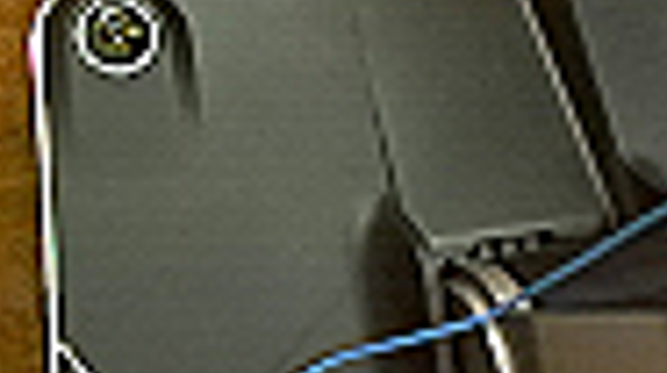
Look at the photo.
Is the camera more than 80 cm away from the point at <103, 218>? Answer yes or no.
No
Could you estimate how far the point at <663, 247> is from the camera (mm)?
396 mm, roughly.
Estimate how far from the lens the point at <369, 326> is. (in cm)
Its depth is about 42 cm.
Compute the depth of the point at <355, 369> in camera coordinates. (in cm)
Its depth is about 42 cm.
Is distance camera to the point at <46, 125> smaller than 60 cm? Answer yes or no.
Yes
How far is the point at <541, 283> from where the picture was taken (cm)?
Somewhere near 36 cm.
